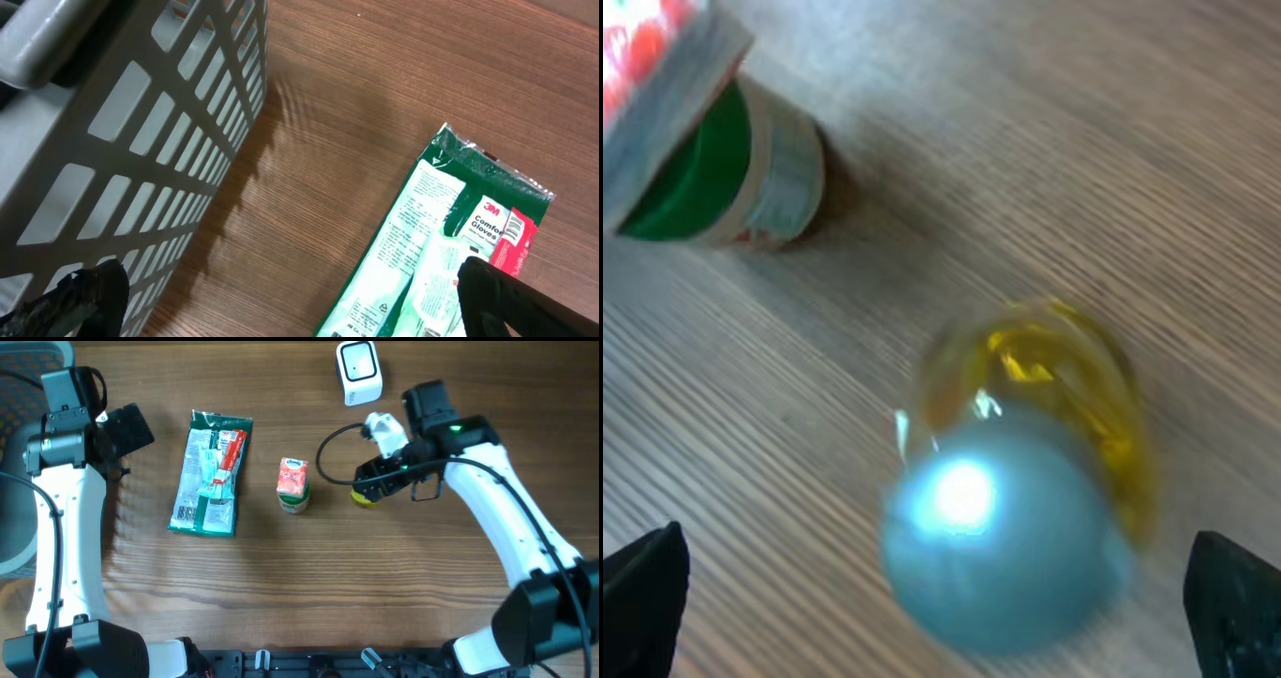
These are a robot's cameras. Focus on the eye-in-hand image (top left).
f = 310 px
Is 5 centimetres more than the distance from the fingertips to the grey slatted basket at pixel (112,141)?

No

